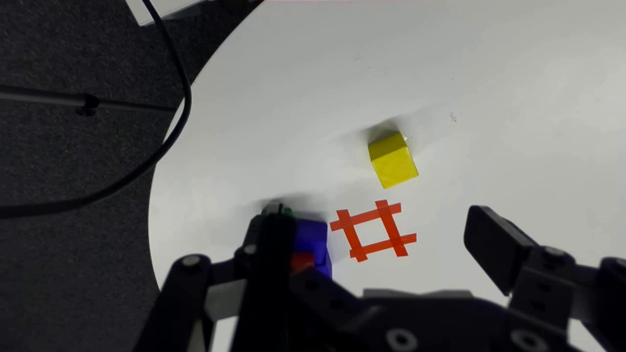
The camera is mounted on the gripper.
What's the actual width across the yellow cube (centimeters)?

5.0 centimeters

What's the depth of the yellow cube in this frame (centimeters)?

43.4 centimeters

